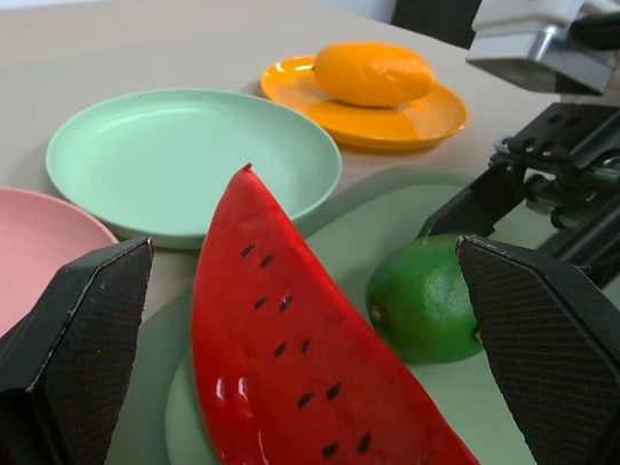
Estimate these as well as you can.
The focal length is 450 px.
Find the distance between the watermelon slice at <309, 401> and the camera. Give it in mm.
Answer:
117 millimetres.
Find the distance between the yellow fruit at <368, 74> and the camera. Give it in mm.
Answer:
407 millimetres.
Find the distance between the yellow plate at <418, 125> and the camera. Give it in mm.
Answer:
407 millimetres.
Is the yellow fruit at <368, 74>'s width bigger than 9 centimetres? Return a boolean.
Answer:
False
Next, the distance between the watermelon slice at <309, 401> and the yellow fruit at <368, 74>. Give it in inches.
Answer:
13.7 inches.
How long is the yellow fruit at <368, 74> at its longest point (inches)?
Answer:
4.3 inches.
